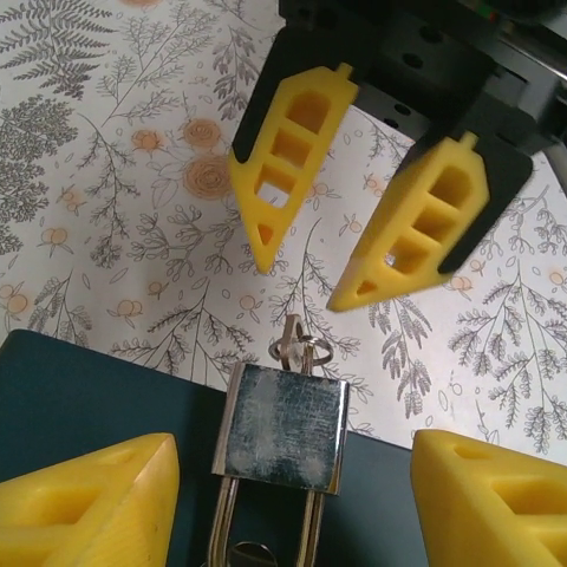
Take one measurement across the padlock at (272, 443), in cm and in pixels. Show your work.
Real span ~ 2.8 cm
Endpoints: (219, 436), (342, 453)
Apparent span = sqrt((342 - 219)**2 + (453 - 436)**2) = 124 px
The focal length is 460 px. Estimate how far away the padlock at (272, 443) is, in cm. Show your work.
Depth = focal length * real span / apparent span = 460 * 2.8 / 124 = 10.4 cm
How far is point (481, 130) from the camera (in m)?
0.121
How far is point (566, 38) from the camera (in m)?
0.119
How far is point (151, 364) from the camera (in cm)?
24.9
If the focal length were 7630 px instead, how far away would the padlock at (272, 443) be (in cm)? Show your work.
Depth = focal length * real span / apparent span = 7630 * 2.8 / 124 = 172.3 cm
